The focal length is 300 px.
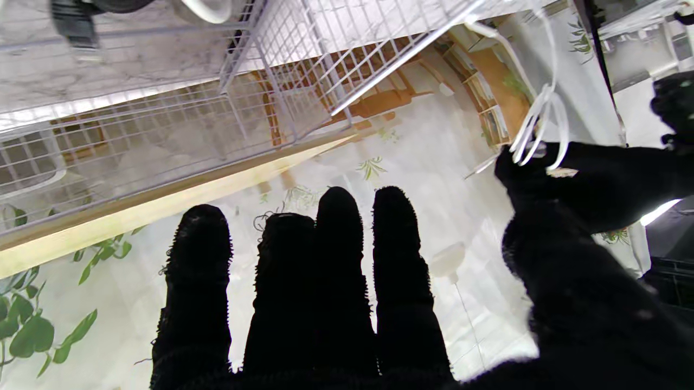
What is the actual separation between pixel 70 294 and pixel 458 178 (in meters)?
0.929

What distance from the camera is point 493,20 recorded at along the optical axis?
1.140 m

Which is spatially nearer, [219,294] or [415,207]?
[219,294]

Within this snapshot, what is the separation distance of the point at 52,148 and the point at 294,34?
1.797ft

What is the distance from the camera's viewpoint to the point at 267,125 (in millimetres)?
707

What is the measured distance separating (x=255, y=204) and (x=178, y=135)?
22.3 cm

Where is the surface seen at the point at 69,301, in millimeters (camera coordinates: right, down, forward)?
(-504, 194, 545)

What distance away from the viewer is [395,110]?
32.46 inches

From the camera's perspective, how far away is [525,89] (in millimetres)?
1047

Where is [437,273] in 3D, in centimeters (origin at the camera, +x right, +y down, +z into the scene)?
(25.5, 19.4, 76.6)

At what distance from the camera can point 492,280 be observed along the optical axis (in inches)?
32.51

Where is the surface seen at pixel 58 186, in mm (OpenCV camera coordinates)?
(-554, -24, 577)

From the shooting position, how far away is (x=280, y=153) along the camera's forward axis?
0.764 feet

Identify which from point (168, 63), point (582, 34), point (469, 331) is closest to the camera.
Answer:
point (168, 63)

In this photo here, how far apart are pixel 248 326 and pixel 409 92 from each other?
2.415 feet

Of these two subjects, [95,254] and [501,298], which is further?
[501,298]

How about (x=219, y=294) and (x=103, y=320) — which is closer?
(x=219, y=294)

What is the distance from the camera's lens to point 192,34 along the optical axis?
1.133 feet

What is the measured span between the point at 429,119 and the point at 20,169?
939 millimetres

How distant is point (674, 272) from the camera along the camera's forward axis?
9.583ft

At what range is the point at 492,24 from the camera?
44.77 inches

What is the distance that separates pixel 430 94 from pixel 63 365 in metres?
1.050

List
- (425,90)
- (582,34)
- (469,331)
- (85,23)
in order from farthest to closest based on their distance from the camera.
(582,34) → (425,90) → (469,331) → (85,23)
